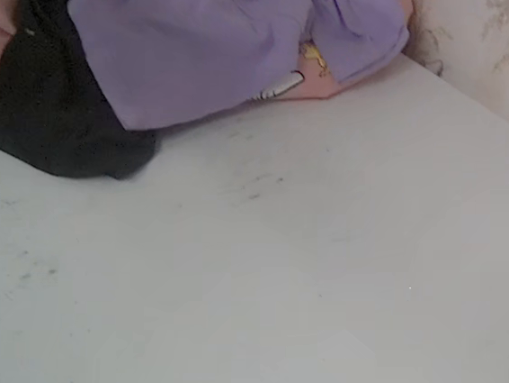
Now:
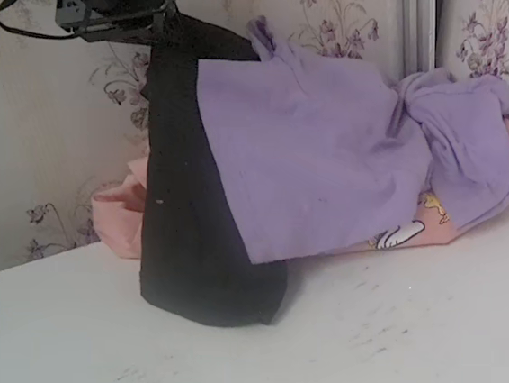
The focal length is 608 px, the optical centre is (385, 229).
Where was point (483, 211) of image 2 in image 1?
[365, 64]
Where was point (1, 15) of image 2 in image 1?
out of view
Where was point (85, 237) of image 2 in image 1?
out of view
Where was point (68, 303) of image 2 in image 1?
out of view
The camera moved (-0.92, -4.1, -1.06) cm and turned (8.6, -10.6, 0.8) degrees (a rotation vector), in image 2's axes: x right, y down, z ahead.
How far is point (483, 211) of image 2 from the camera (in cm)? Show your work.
In image 1: (365, 64)
Lens distortion: small, but non-square pixels can throw off triangulation
Depth by eye ~ 59.7 cm
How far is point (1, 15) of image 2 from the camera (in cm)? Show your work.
In image 1: out of view, so can't triangulate
Depth by eye ~ 57.0 cm
